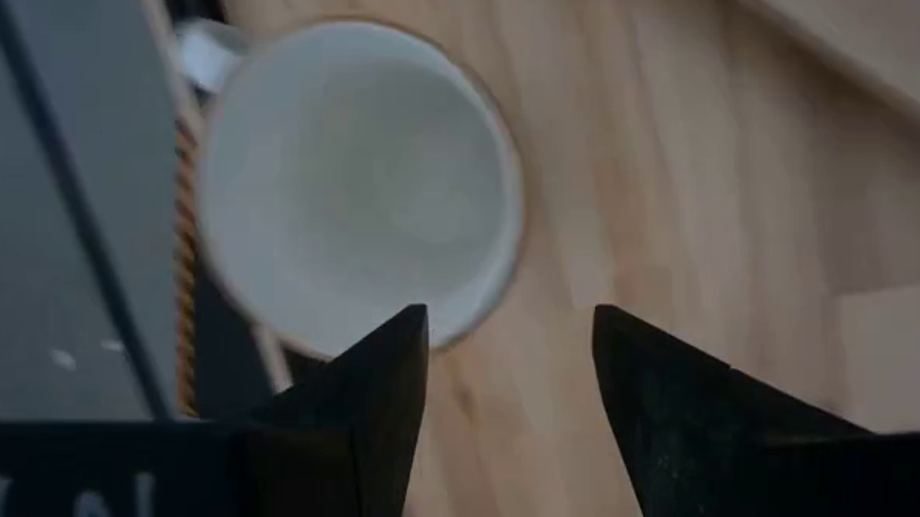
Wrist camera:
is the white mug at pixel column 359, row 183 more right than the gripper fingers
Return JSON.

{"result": false}

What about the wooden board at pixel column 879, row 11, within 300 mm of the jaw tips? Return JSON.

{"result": true}

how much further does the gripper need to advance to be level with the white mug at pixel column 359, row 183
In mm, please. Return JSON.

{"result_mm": 141}

